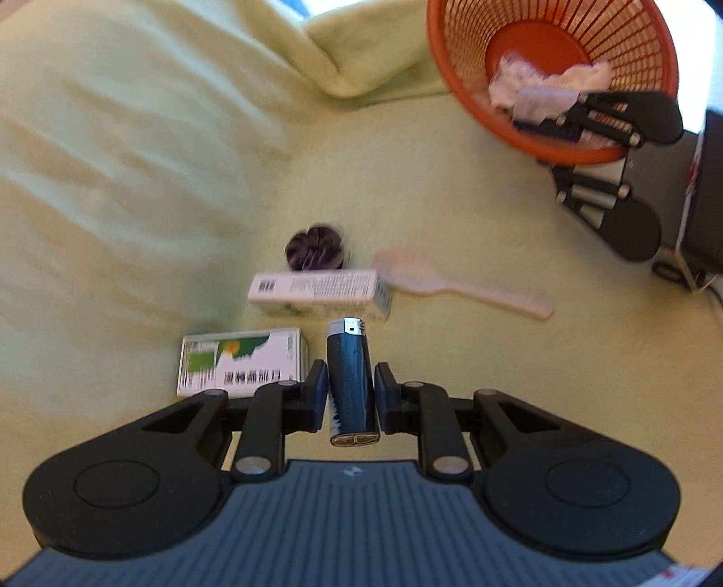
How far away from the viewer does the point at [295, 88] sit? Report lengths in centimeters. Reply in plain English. In this image, the depth of the point at [295, 88] is roughly 42.8 cm.
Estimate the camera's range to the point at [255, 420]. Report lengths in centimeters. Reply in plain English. Measured from the camera, the point at [255, 420] is 8.1 cm away.
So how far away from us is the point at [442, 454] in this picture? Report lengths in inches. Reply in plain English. The point at [442, 454] lies at roughly 2.6 in from the camera.
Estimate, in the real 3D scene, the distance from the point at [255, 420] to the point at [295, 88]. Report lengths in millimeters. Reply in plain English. The distance separating the point at [255, 420] and the point at [295, 88] is roughly 491 mm.
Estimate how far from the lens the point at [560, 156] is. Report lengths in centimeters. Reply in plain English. The camera sees the point at [560, 156] at a depth of 19.7 cm.
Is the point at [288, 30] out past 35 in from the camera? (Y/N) N
